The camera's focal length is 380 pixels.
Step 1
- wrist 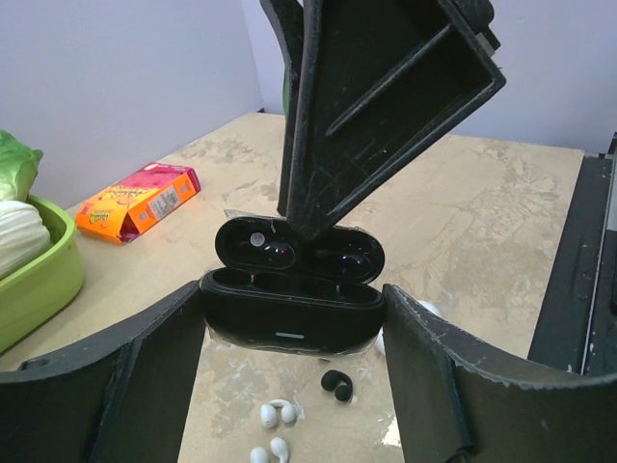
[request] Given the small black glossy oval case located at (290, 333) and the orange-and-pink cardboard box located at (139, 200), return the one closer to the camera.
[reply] the small black glossy oval case
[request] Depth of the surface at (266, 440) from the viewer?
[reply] 28.3 cm
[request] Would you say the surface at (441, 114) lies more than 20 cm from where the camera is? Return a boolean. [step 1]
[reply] false
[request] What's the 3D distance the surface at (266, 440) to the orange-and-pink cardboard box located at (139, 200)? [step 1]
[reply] 38.9 cm
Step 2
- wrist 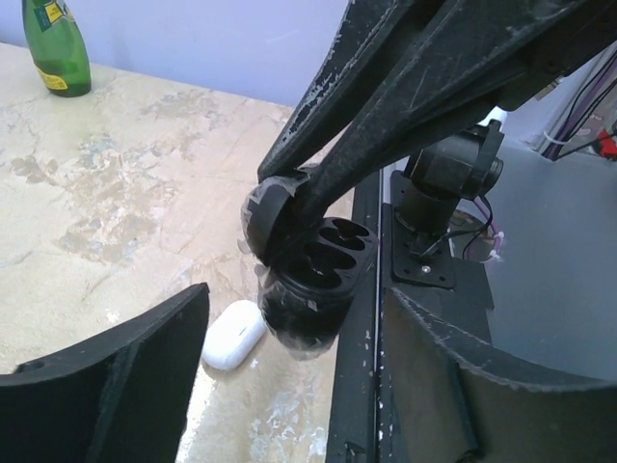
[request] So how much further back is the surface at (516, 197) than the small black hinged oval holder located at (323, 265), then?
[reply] 45.0 cm
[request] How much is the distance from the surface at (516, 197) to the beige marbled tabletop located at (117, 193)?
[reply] 54.5 cm
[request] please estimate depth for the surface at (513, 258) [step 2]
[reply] 46.2 cm
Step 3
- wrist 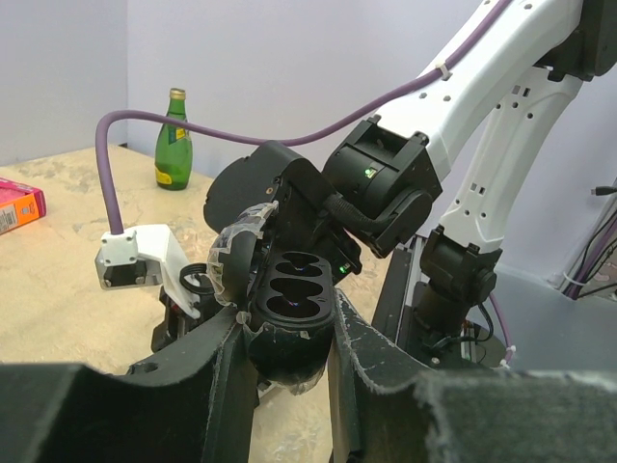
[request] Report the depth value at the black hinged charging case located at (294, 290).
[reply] 12.6 cm
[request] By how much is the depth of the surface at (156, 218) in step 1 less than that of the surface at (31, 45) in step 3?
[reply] 8.8 cm
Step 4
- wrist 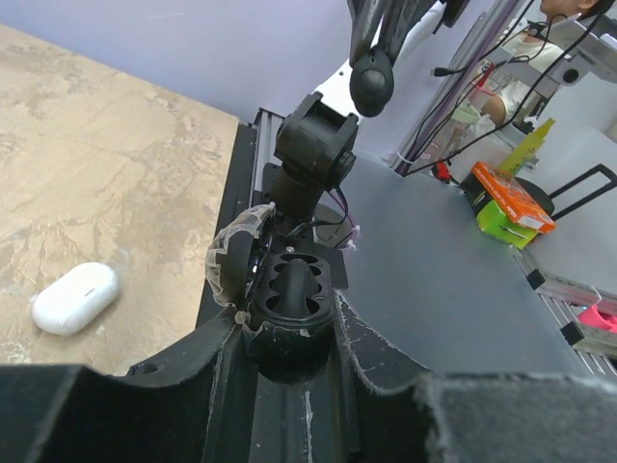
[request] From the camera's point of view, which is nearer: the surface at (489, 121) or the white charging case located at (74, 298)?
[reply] the white charging case located at (74, 298)
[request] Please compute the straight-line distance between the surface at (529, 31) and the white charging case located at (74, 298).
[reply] 81.5 cm
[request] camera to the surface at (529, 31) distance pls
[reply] 67.9 cm
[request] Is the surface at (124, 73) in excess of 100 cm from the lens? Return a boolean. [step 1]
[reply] false
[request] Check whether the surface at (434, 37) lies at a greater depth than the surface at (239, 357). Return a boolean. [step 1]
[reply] false
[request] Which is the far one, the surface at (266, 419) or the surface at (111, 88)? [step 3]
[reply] the surface at (111, 88)
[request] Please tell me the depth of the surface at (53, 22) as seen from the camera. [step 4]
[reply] 58.5 cm
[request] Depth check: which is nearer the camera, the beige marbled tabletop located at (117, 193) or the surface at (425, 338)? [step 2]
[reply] the surface at (425, 338)
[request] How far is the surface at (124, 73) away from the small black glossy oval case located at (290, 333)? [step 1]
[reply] 70.2 cm
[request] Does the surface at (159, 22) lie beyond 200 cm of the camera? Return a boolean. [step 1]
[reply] false
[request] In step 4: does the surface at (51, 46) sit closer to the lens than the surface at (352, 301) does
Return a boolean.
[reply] false
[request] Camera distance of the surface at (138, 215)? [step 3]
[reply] 62.4 cm
